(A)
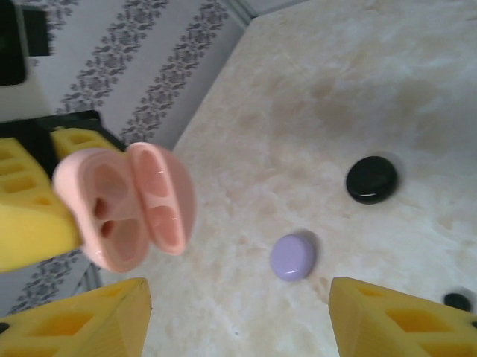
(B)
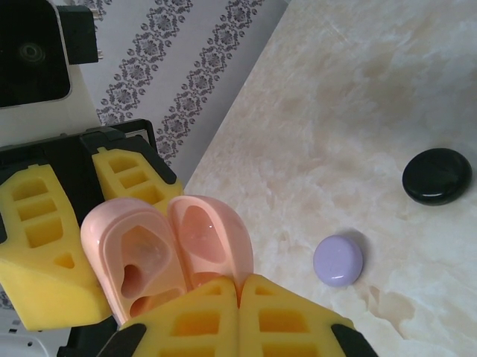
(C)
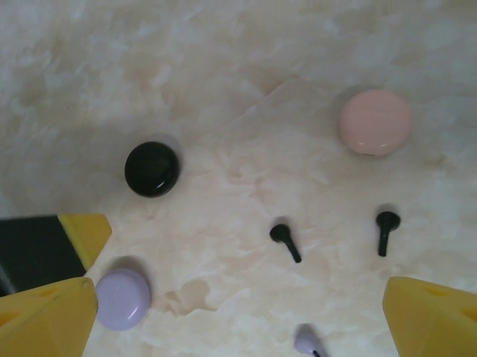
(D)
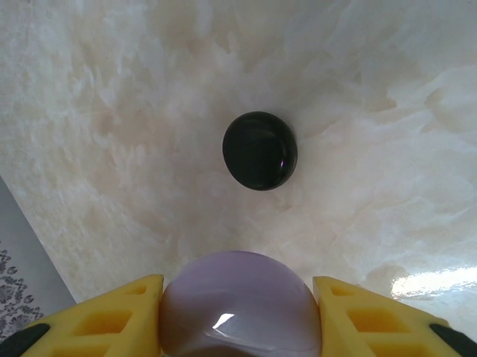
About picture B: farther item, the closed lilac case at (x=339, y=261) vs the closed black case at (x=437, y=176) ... The closed lilac case.
